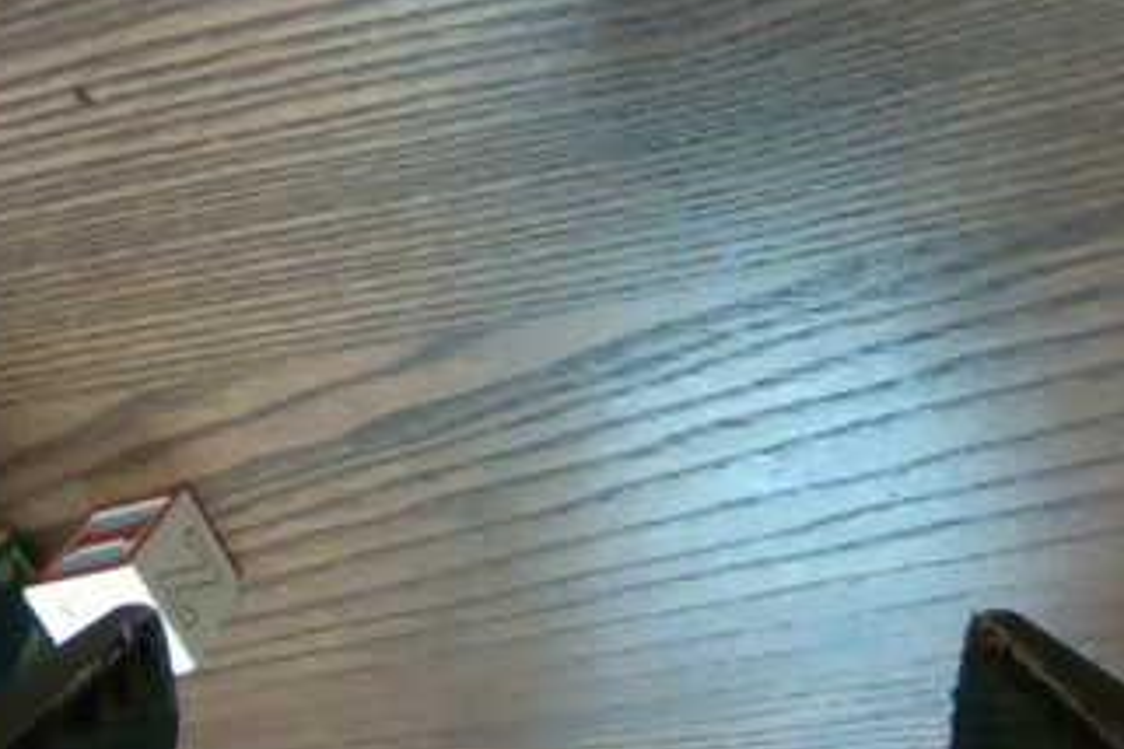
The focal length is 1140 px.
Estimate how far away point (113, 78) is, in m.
0.227
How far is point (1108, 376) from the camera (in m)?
0.222
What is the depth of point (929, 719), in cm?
26.5
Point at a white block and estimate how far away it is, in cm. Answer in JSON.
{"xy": [141, 554], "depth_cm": 24.7}
